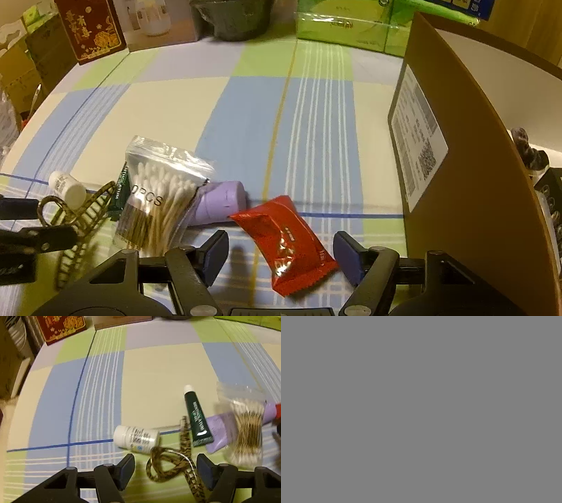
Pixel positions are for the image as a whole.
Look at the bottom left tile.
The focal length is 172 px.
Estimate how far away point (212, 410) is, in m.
0.212
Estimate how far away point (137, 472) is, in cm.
17.1
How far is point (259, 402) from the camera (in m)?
0.173
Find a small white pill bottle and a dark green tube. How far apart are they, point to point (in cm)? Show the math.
Small white pill bottle: at (135, 436), depth ≈ 16.9 cm
Dark green tube: at (197, 419), depth ≈ 19.1 cm
Difference across the image ≈ 6.8 cm
Depth difference = 19.1 - 16.9 = 2.2 cm
Total distance = √(difference across the image² + depth difference²) = √(6.8² + 2.2²) = 7.1 cm
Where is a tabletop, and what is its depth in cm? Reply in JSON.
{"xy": [164, 366], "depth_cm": 25.4}
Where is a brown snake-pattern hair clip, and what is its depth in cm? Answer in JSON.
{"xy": [169, 465], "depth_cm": 17.5}
